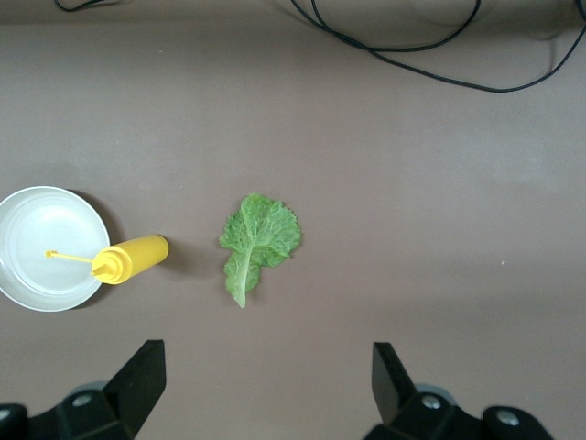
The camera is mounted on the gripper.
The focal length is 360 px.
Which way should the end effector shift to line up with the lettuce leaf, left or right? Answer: left
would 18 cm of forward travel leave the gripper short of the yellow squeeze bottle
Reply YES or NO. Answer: YES
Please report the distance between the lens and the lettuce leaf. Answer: ~55.4 cm
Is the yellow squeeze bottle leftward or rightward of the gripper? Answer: left
